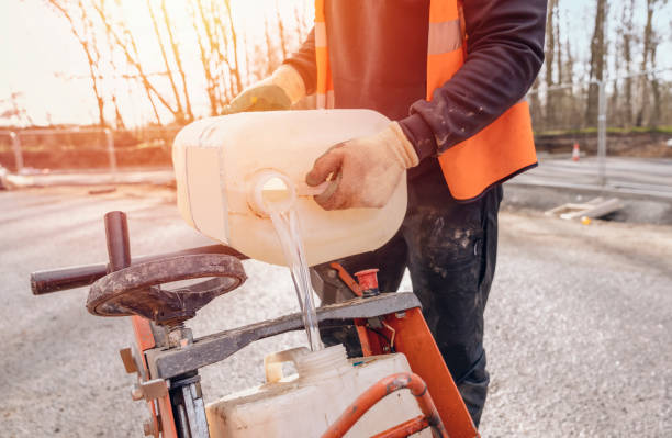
Set the gripper width for the white plastic jerry can seen at (x=276, y=176): how wide is it in metres? -> 0.28m
the black work trousers, width
(Unit: metres) -> 0.39m
How broad is the work glove seen at (x=362, y=169) in metres? -> 0.14m
How long is the white plastic jerry can seen at (x=276, y=176) in metres? -> 0.44m
Can you tell how far the white plastic jerry can seen at (x=276, y=176) is from the camera in metres? -> 1.33m
